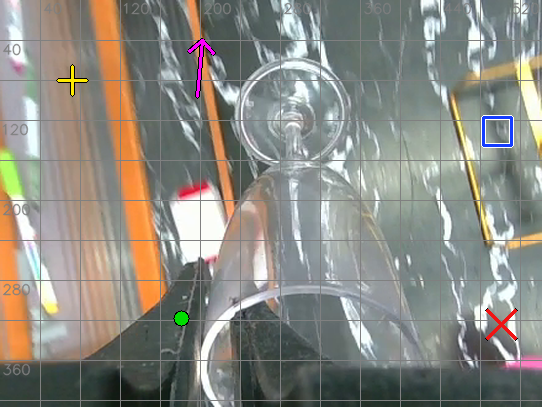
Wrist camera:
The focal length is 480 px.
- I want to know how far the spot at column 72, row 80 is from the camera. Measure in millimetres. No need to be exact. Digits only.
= 403
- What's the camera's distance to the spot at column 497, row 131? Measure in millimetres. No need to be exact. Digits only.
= 485
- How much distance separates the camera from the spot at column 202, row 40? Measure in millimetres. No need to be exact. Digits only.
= 524
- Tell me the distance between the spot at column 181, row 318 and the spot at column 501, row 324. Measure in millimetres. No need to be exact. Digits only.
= 454
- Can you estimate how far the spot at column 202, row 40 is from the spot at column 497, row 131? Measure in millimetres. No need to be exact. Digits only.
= 312
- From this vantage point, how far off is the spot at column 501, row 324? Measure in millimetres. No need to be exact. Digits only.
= 475
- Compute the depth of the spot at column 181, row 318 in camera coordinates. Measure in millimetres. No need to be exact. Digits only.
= 100
